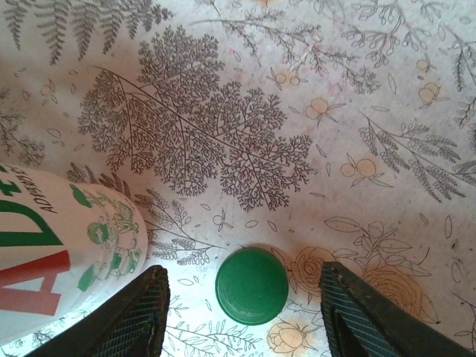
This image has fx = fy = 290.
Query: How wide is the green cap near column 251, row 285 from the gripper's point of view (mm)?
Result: Somewhere near 40 mm.
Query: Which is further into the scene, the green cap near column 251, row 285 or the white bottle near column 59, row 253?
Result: That would be the green cap.
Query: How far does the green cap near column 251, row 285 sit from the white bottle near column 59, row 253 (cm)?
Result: approx 9.8 cm
